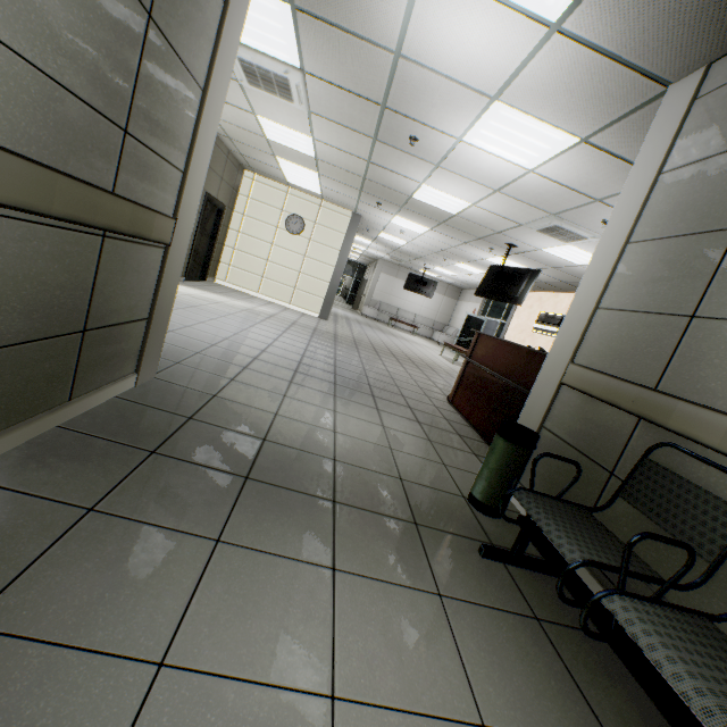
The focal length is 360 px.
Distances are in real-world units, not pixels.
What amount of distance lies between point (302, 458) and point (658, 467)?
1976 millimetres

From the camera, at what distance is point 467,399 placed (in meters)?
5.08

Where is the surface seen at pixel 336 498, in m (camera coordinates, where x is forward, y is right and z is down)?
(2.09, -0.15, 0.77)

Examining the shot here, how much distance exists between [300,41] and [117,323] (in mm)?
3480

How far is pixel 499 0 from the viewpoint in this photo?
2480 millimetres

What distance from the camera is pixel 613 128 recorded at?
3.31 metres

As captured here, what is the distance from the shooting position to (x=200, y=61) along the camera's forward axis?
2.09 m

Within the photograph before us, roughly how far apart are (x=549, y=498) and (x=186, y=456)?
196cm

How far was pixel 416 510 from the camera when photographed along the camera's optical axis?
2.26 meters

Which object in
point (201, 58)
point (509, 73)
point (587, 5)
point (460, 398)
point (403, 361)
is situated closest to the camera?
point (201, 58)

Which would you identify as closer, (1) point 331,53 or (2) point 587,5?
(2) point 587,5

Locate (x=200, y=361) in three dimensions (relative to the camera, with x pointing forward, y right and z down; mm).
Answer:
(3545, -1590, -17)

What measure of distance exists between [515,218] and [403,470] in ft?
18.3

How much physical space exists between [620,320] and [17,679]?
125 inches

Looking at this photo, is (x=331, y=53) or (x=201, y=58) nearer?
(x=201, y=58)

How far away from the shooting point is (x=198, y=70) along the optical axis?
6.87 ft

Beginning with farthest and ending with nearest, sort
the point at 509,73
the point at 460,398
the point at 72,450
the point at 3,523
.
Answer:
the point at 460,398
the point at 509,73
the point at 72,450
the point at 3,523

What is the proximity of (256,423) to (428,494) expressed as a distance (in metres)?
1.34

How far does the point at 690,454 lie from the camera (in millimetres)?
1728

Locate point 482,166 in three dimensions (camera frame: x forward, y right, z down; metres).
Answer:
(4.95, 1.62, -2.68)

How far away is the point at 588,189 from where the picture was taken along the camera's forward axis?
14.9 feet

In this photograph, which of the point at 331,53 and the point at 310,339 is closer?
the point at 331,53

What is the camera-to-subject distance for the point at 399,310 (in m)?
20.7
